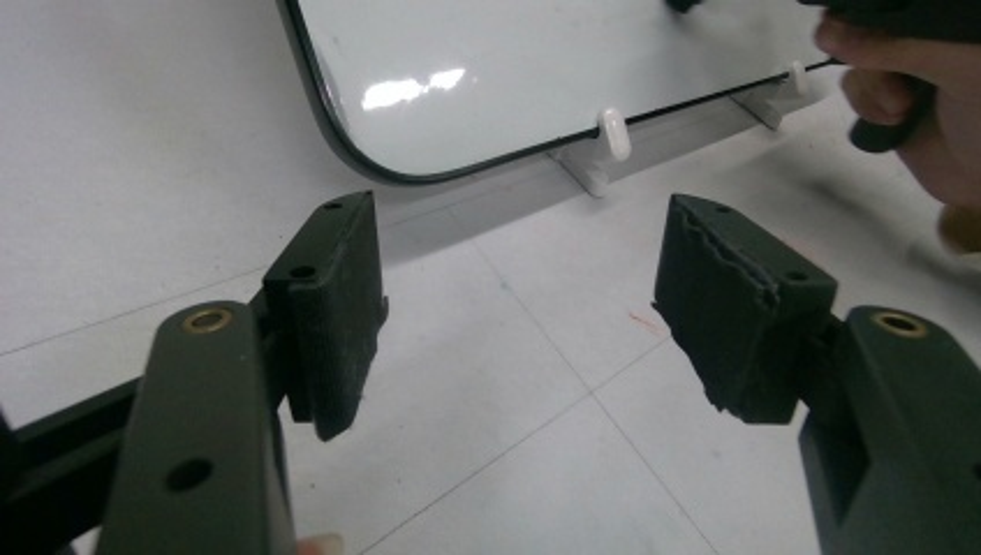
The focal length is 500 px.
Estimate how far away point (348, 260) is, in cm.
9.2
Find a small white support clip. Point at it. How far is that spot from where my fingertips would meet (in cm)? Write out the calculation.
Where the fingertips would meet: pixel (512, 256), depth ≈ 10.8 cm
Small white support clip: pixel (586, 156), depth ≈ 22.5 cm
Forward = object depth - fingertip depth = 22.5 - 10.8 = 11.7 cm
Right of the fingertips ≈ 3.8 cm
Down from the fingertips ≈ -5.0 cm
Straight-line distance = √(forward² + right² + down²) = √(11.7² + 3.8² + (-5.0)²) = 13.3 cm
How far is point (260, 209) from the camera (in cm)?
18.1
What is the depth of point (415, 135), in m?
0.165
